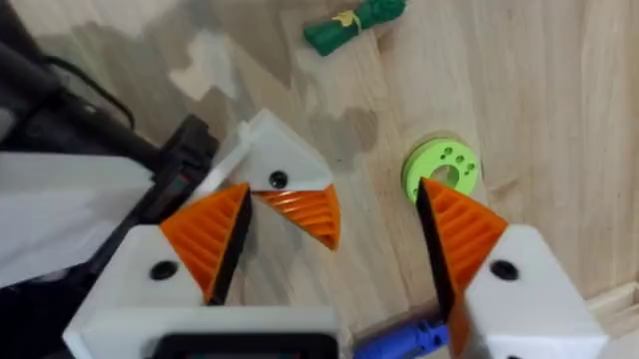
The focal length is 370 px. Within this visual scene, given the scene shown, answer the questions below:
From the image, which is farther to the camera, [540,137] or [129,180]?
[540,137]

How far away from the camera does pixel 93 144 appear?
0.174 m

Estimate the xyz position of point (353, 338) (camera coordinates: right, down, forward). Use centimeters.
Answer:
(4.2, 23.2, 51.3)

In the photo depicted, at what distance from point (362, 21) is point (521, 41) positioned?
18.8 centimetres

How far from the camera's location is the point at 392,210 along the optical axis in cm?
44.7

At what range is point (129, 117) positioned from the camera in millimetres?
347

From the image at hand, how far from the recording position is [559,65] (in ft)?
1.366

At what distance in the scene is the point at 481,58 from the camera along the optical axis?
1.296ft

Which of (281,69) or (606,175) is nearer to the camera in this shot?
(281,69)

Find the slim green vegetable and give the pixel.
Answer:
[355, 23]

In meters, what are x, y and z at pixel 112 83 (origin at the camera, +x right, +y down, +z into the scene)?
(-0.195, -0.083, 0.336)

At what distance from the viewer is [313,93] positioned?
37.4 centimetres

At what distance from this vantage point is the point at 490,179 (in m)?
0.457

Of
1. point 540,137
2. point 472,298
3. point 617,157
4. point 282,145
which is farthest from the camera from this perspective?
point 617,157

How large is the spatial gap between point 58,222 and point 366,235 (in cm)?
35.2

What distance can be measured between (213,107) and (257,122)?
0.607 ft

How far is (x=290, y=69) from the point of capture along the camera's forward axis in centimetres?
36.0

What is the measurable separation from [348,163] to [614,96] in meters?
0.340
